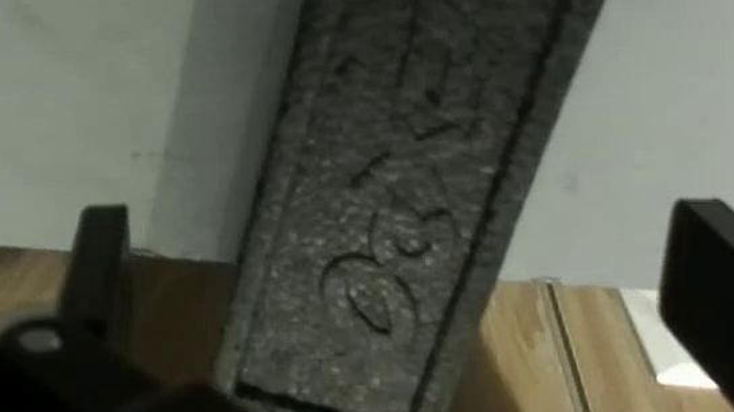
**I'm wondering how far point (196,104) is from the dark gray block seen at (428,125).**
around 5.5 cm

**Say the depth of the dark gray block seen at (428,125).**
around 18.8 cm

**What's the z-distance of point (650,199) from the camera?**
around 21.2 cm

